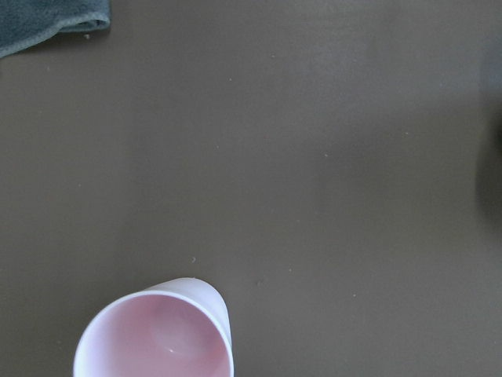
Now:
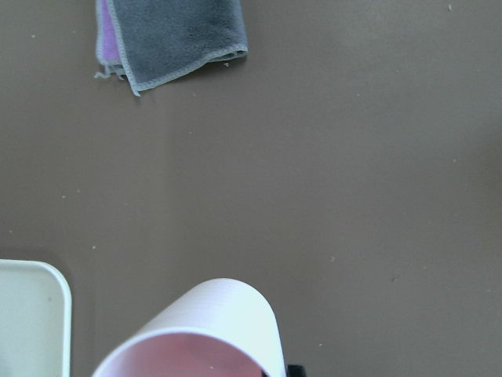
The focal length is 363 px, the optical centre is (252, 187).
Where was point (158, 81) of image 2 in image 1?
[5, 50]
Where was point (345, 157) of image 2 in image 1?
[213, 147]
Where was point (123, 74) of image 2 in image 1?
out of view
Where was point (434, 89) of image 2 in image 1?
[309, 79]
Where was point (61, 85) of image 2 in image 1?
out of view
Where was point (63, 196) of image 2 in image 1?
out of view
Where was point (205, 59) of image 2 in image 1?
[56, 27]
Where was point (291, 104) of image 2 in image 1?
[157, 85]
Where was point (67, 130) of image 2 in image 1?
out of view
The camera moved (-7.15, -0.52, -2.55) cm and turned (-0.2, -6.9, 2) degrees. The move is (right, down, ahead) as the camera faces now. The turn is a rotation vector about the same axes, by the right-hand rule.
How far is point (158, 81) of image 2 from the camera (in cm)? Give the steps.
In image 1: (5, 50)
Lens distortion: small
Without the rotation = (5, 50) rotated by (0.2, 6.9, -2) degrees = (60, 66)
Disparity in x = 60 - 158 = -98 px
Pixels from centre = 60 - 252 = -192 px
Depth = (focal length · move right - pixels from centre · move ahead) / disparity = (363 · (-7.15) - (-192) · (-2.55)) / (-98) = (-2595.45 - 489.6) / (-98) = -3085.05 / (-98) = 31.5 cm
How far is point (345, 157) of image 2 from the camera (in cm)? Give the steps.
In image 1: (213, 147)
Lens distortion: small
Without the rotation = (213, 147) rotated by (0.2, 6.9, -2) degrees = (255, 147)
Disparity in x = 255 - 345 = -90 px
Pixels from centre = 255 - 252 = 3 px
Depth = (focal length · move right - pixels from centre · move ahead) / disparity = (363 · (-7.15) - 3 · (-2.55)) / (-90) = (-2595.45 - (-7.65)) / (-90) = -2587.8 / (-90) = 28.8 cm
